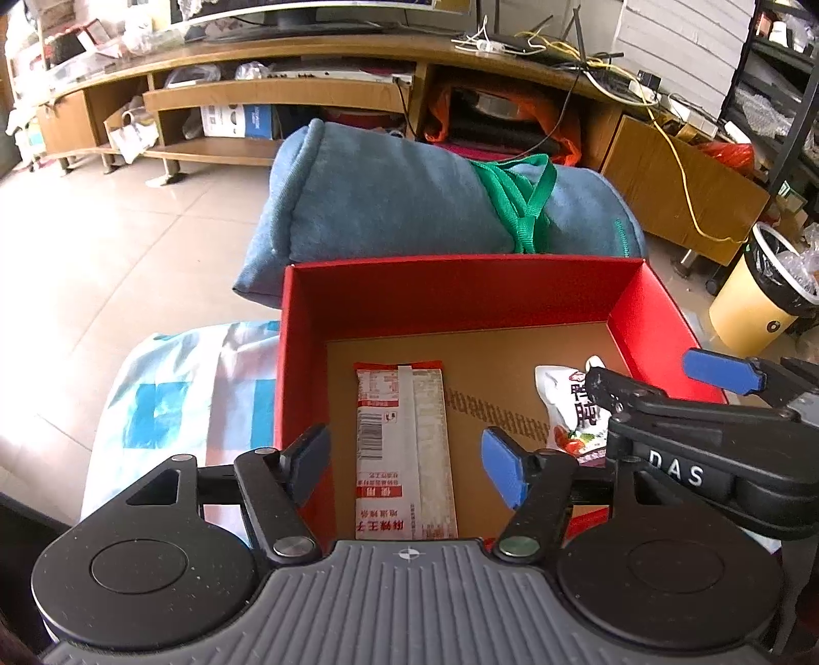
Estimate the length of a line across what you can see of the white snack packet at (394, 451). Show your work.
Real size ≈ 5.5 cm
Endpoints: (356, 451), (448, 451)
Size in pixels = 448 - 356 = 92 px
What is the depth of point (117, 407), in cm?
22.9
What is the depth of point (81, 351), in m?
0.533
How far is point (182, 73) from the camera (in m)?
0.624
